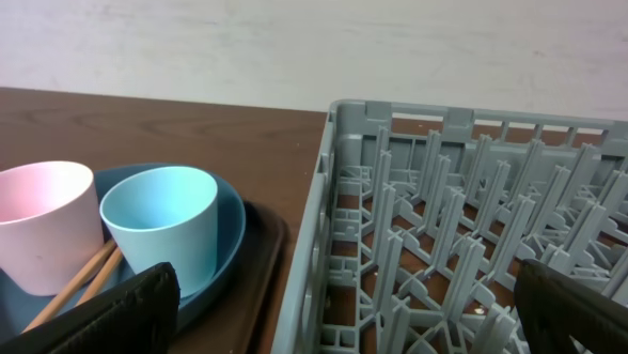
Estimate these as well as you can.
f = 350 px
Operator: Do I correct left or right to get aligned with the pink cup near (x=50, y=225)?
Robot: left
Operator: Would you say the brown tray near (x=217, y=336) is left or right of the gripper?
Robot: left
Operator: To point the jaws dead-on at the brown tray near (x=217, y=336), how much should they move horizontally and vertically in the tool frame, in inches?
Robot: 3.4 inches left, then 5.6 inches down
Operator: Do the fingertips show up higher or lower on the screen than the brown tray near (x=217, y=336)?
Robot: higher
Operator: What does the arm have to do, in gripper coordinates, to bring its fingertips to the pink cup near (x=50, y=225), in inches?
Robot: 7.5 inches left, then 2.4 inches down, then 4.6 inches forward
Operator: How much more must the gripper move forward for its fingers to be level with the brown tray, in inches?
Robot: 4.0 inches
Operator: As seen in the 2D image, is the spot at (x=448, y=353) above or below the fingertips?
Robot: below
